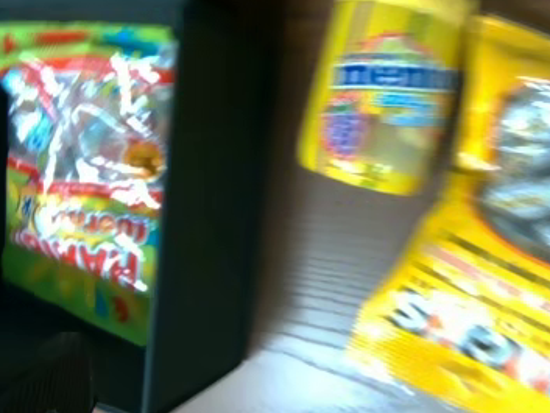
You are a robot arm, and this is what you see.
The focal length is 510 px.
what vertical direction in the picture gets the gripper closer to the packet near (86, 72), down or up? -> Up
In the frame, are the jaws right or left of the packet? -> Right
